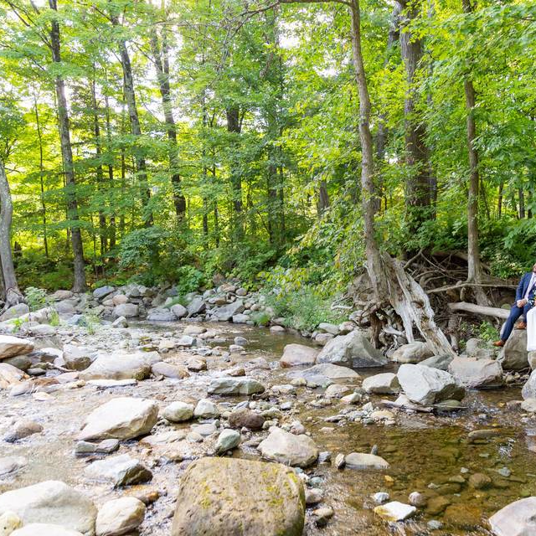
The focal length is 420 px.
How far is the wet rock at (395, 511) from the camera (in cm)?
308.4
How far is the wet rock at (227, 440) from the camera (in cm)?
409.8
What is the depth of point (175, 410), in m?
4.785
